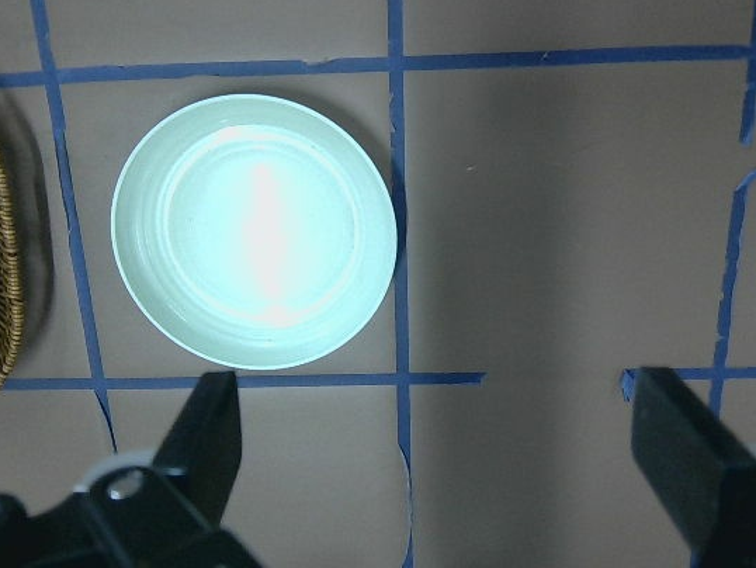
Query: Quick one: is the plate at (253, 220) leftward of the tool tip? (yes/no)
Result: yes
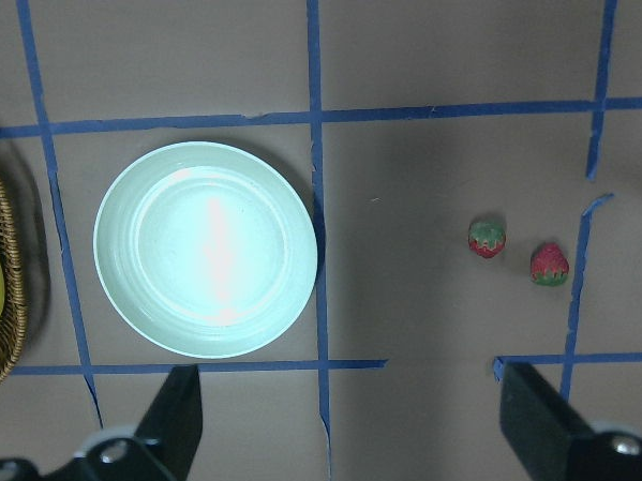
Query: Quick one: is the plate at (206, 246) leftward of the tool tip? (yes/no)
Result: yes
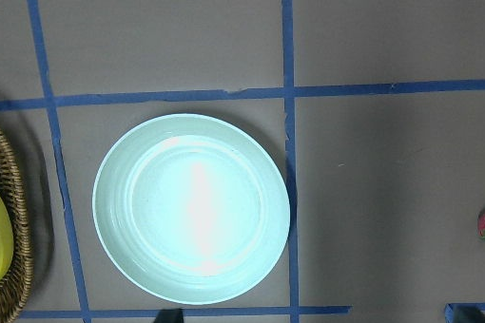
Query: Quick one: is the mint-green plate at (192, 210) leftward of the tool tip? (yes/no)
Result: yes
